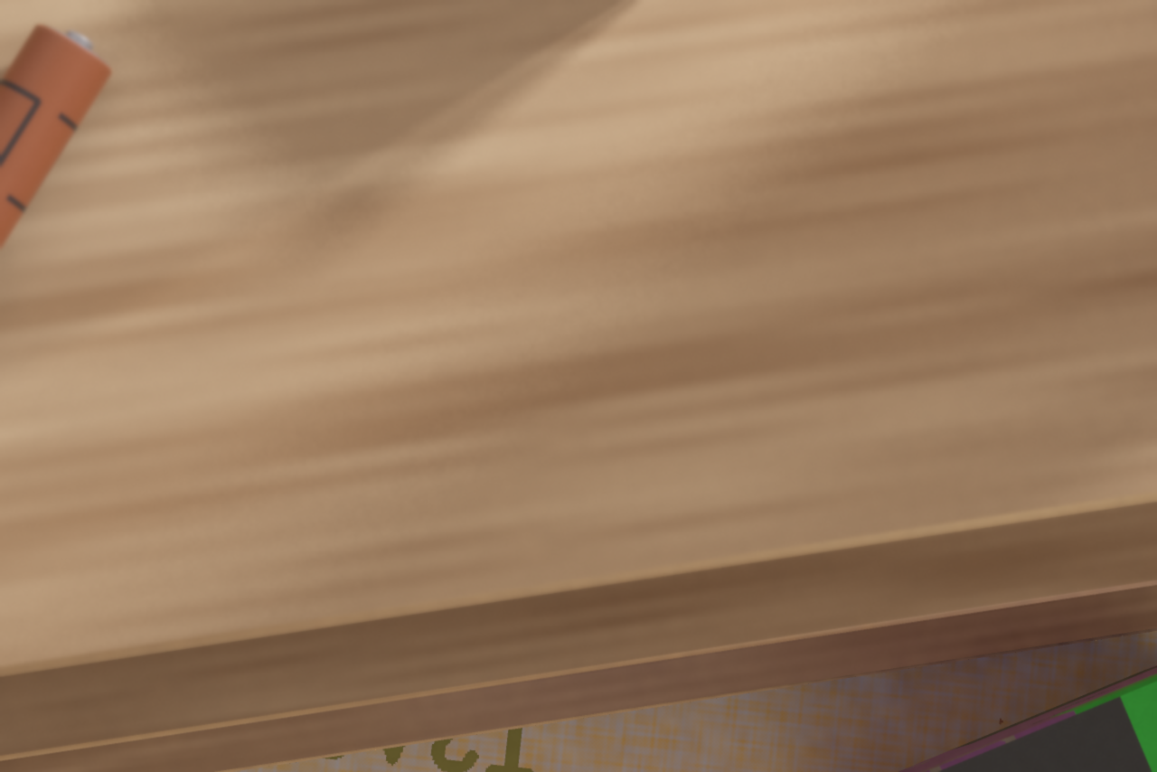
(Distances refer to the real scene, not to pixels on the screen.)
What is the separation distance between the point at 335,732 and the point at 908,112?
44.3cm

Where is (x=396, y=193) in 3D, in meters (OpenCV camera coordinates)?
(-0.021, -0.023, 0.515)

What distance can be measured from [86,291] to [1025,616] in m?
0.462

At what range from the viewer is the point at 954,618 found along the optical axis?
3.096 ft

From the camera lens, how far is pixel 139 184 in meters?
0.515

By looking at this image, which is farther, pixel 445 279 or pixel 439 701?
pixel 439 701

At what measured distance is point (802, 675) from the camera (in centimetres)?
94.2

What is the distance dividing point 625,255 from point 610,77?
21 millimetres

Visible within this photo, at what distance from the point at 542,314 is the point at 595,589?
0.217m

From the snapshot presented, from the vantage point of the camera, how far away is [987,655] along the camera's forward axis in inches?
37.58

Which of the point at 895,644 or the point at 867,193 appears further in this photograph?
the point at 895,644

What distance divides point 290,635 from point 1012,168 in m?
0.239

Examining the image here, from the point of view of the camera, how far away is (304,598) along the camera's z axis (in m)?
0.509

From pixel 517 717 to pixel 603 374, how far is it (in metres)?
0.432

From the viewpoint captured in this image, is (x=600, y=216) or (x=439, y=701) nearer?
(x=600, y=216)

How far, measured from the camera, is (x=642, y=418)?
20.19 inches

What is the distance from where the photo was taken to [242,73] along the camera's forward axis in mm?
516

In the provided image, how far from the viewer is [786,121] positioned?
51.7cm

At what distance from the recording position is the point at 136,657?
2.374 feet

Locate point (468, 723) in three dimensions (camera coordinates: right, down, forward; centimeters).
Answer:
(-2.4, 7.2, 93.9)

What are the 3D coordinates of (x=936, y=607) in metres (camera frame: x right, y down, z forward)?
(0.060, 0.037, 0.727)
